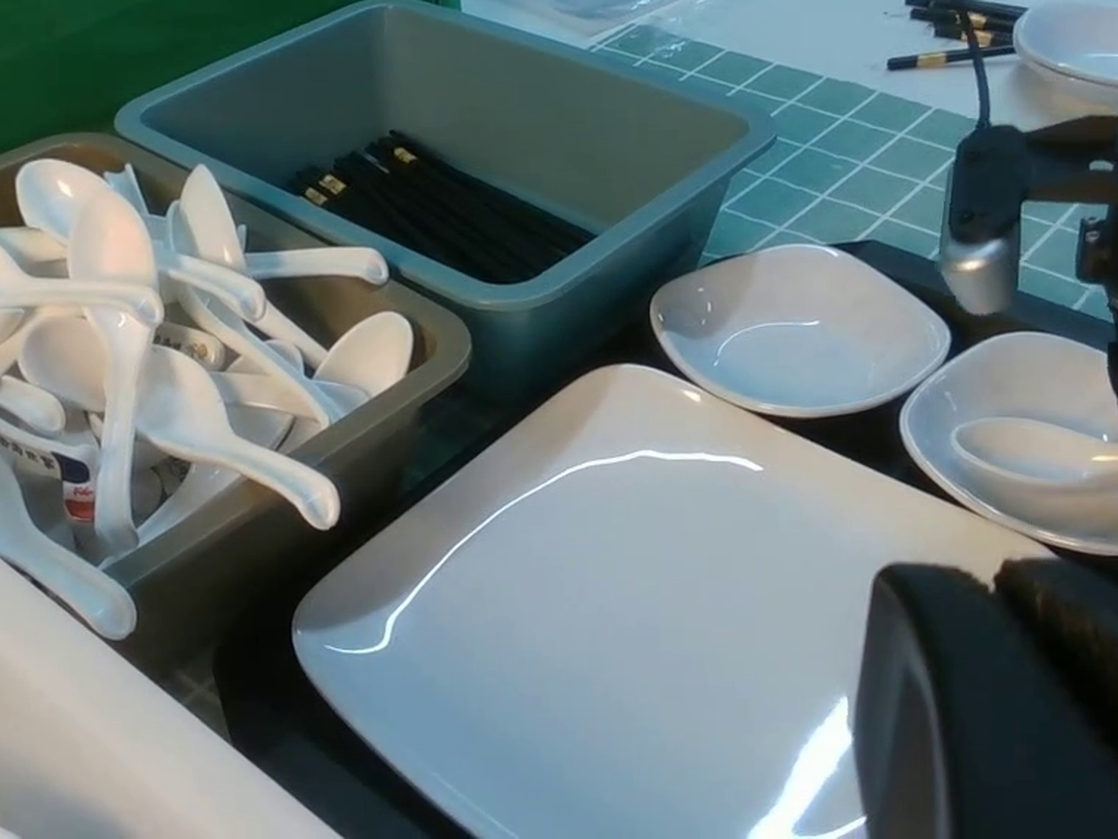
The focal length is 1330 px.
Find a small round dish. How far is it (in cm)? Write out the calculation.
Position in the image: (792, 331)
Edge pixels: (654, 331), (947, 331)
Span in pixels = 947 - 654 = 293 px
Physical span ~ 13.6 cm
Depth = focal length * physical span / span in pixels = 1330 * 13.6 / 293 = 61.7 cm
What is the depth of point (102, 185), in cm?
60.2
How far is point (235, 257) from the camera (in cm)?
58.4
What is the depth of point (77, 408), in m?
0.547
